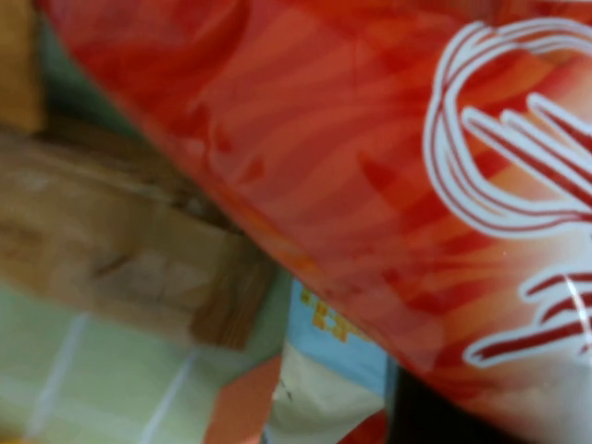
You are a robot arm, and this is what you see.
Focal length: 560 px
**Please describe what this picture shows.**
The picture shows a close view of a shiny red package with white line artwork, with a brown cardboard object and a blue and cream package near it above a pale green surface with light lines.

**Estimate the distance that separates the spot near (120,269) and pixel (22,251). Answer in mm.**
27 millimetres

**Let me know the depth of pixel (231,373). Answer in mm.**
201 millimetres

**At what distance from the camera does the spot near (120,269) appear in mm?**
158 millimetres

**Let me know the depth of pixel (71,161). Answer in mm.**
146 millimetres

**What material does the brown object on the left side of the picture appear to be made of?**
It appears to be made of cardboard.

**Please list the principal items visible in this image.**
Red glossy package, brown cardboard object, blue and cream package, pale green surface

